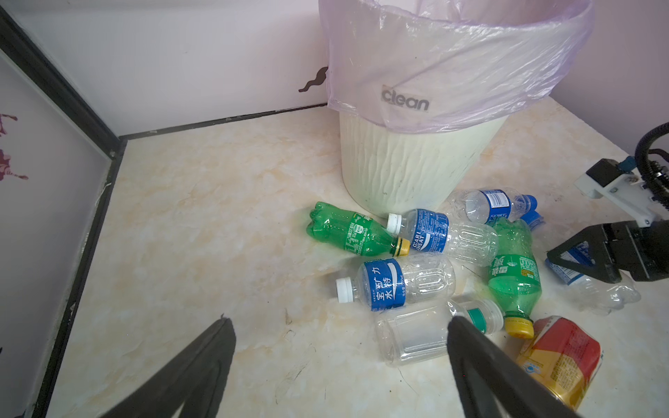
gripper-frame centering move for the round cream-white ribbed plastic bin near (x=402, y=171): 92 mm to the right, 24 mm down.
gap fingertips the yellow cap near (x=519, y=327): 327 mm.
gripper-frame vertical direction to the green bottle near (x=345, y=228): Down.
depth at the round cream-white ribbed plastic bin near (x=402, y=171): 319 mm.
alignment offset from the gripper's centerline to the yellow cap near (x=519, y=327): 234 mm to the right, 184 mm down.
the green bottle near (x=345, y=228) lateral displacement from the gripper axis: 14 mm to the right.
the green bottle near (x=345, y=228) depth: 353 mm.
